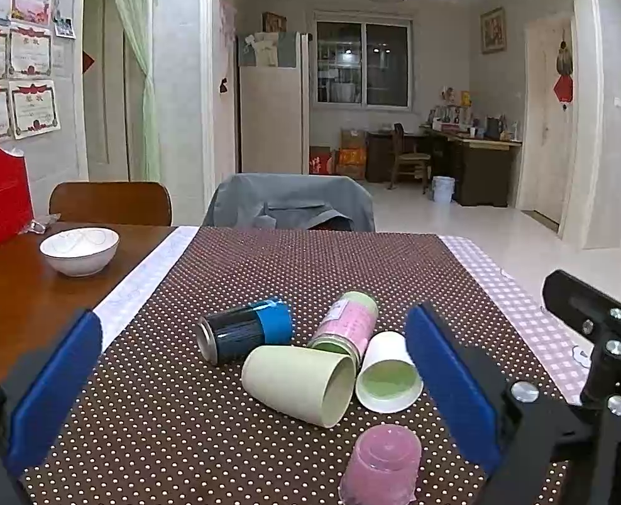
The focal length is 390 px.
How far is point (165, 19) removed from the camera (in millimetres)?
2103

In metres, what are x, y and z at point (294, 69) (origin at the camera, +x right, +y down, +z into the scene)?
(-0.129, -1.908, 3.735)

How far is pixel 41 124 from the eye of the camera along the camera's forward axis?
1.151 m

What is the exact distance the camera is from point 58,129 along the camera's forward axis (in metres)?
1.273

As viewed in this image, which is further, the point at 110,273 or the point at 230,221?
the point at 230,221

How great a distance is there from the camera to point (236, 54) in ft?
11.986

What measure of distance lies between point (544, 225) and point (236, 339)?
156.15 inches

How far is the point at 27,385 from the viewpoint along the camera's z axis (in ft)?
0.220

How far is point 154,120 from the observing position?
227.1 cm

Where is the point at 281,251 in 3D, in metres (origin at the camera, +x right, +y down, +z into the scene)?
(-0.063, -0.001, 0.841)

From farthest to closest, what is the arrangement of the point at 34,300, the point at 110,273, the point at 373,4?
1. the point at 373,4
2. the point at 110,273
3. the point at 34,300

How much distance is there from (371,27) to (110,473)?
555.7cm

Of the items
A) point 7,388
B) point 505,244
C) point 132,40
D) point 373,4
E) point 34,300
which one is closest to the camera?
point 7,388

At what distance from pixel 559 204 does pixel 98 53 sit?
4.388 metres

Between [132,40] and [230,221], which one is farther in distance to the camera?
[132,40]

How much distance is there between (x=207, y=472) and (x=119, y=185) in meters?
1.015

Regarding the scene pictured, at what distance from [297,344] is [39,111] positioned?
1.325 metres

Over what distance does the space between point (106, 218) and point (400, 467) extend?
110.5 cm

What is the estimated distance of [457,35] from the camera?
14.958 ft

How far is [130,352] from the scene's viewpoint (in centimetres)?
47.5

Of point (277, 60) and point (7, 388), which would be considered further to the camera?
point (277, 60)

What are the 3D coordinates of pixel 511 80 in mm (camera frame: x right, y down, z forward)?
(2424, -1869, 3749)

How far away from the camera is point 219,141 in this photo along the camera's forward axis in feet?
9.188
